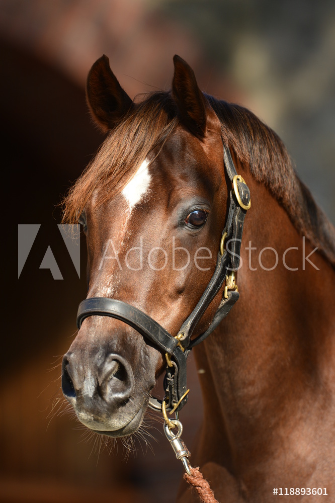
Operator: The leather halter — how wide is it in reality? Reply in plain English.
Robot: Something like 21.1 cm.
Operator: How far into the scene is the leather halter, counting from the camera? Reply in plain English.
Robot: 95.7 cm, roughly.
